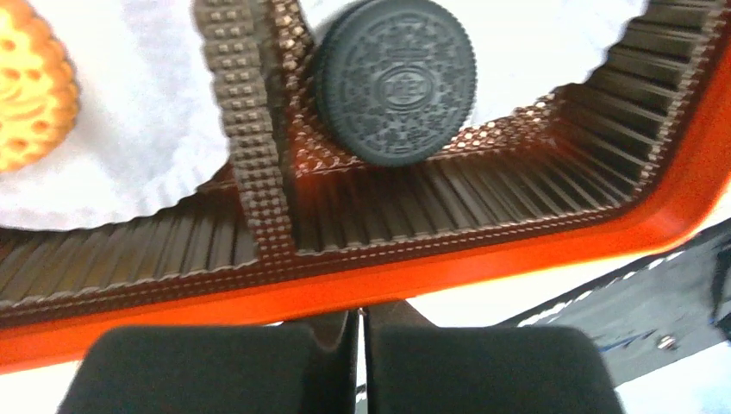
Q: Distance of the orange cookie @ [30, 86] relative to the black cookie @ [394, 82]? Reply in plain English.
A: Straight line: 0.097 m.
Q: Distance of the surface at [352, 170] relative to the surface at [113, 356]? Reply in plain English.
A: Straight line: 0.110 m.
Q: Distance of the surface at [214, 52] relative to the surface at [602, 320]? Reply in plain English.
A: Straight line: 0.237 m.
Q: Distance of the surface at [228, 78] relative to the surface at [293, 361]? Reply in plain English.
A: Straight line: 0.076 m.
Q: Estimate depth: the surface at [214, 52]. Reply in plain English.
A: Looks like 0.085 m.
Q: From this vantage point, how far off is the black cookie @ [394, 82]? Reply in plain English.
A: The camera is 0.106 m from the black cookie @ [394, 82].
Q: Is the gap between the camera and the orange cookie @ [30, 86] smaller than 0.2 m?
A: Yes
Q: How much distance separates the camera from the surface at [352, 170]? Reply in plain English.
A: It's about 0.137 m away.
